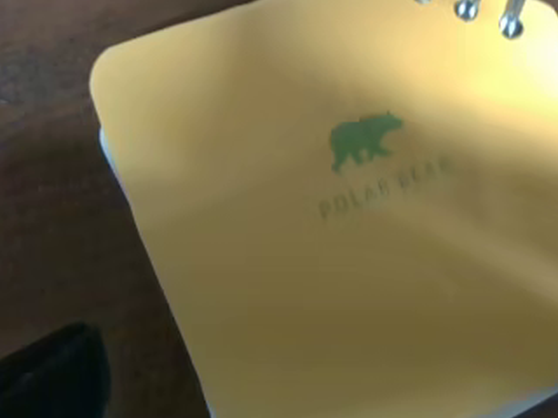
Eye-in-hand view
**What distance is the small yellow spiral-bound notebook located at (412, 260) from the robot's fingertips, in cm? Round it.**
2 centimeters

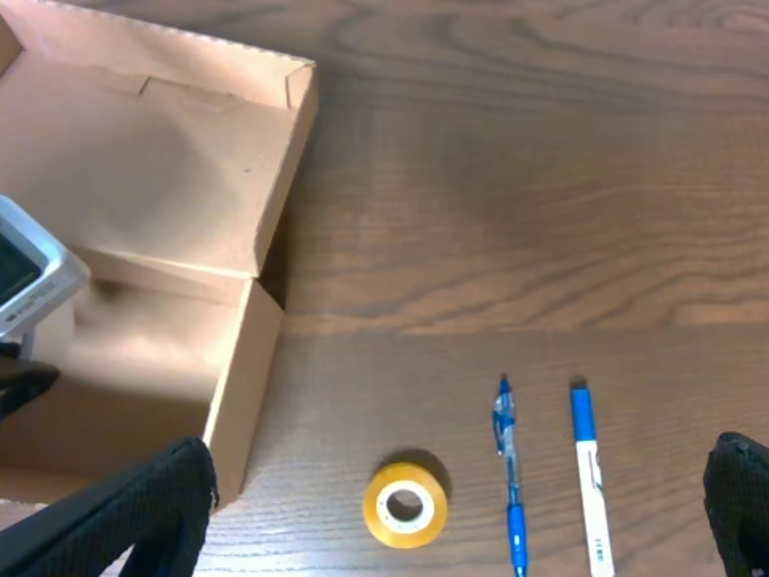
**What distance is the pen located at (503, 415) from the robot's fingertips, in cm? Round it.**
30 centimeters

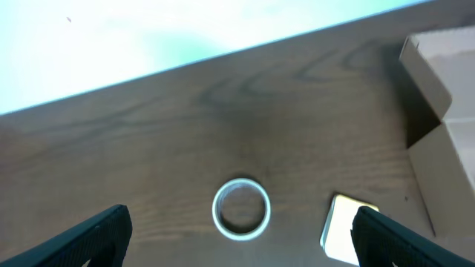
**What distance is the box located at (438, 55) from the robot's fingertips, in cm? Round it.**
45 centimeters

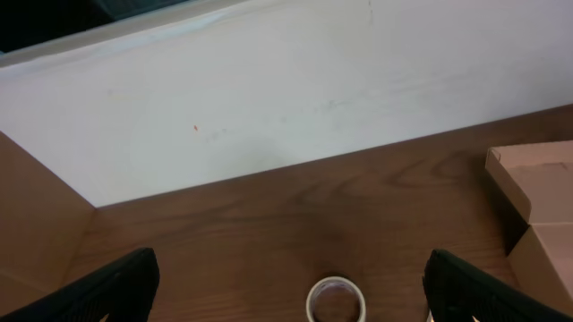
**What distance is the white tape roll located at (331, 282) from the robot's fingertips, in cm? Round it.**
42 centimeters

